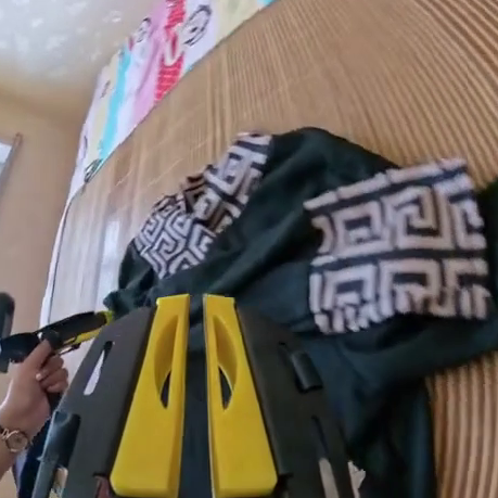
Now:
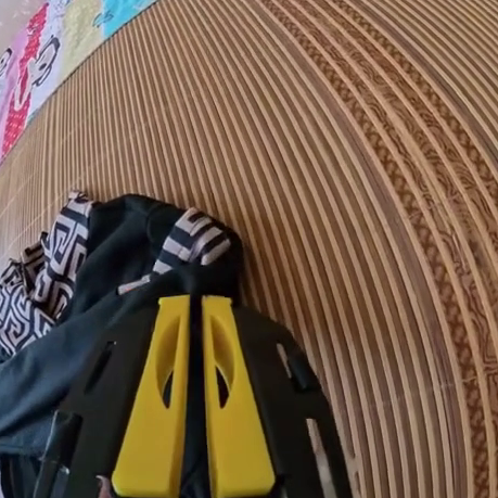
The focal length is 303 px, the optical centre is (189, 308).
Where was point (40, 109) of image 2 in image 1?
[199, 61]
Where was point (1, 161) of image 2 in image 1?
[154, 105]
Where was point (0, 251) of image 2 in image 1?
[152, 182]
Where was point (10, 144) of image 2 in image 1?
[164, 91]
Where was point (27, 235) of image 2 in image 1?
[188, 166]
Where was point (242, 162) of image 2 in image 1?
[420, 109]
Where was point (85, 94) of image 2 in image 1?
[253, 50]
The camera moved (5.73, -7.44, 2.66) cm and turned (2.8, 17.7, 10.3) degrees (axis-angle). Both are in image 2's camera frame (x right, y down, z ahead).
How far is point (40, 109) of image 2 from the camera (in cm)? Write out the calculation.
Same point in image 1: (199, 61)
Lens distortion: too large to triangulate
Depth ≈ 43.3 cm
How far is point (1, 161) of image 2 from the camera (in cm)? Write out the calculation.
Same point in image 1: (154, 105)
Lens distortion: too large to triangulate
Depth ≈ 51.2 cm
